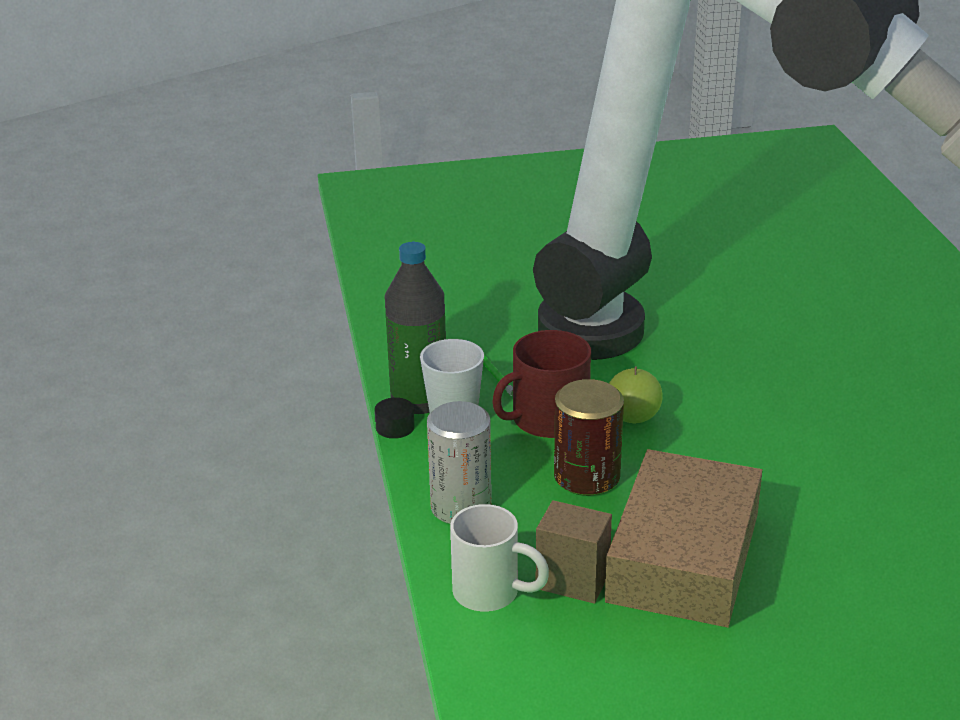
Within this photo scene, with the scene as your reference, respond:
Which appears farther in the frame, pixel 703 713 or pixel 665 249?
pixel 665 249

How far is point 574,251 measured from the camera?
175.7 centimetres

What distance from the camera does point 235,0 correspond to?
4.47 metres

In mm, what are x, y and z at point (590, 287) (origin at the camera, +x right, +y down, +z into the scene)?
(135, -88, 1767)

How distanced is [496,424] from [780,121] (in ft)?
8.72

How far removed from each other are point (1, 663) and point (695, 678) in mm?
1403

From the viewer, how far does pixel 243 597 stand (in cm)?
247.1

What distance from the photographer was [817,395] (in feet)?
5.74

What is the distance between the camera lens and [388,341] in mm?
1700

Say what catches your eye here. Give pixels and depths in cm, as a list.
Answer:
- can (458, 458): 150.0 cm
- cap (394, 417): 167.8 cm

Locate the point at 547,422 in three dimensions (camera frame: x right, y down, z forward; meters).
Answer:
(0.078, 0.072, 1.674)

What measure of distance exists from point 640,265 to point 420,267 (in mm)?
315

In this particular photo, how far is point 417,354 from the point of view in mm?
1685

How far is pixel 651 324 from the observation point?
74.59 inches

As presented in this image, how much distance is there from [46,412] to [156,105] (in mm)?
1593

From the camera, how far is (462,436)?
4.878 feet

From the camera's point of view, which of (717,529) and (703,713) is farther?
(717,529)

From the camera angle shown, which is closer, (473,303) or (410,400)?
(410,400)
